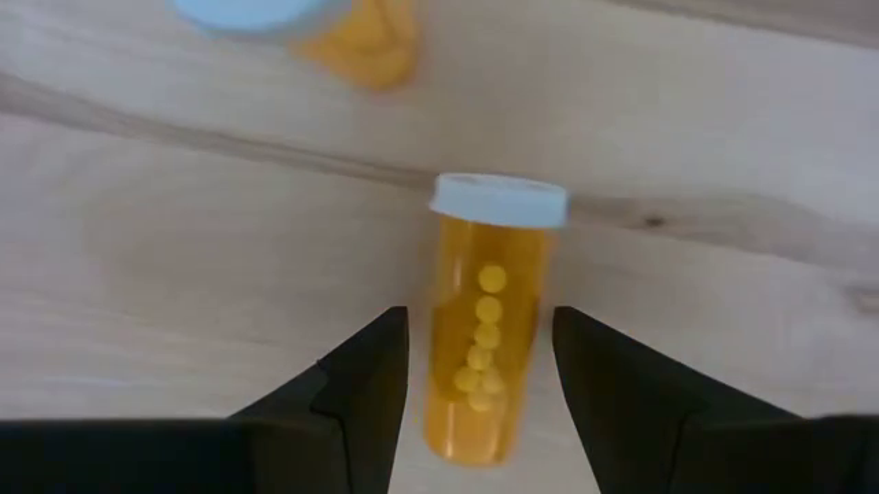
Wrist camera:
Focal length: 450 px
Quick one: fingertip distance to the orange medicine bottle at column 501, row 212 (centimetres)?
3.2 cm

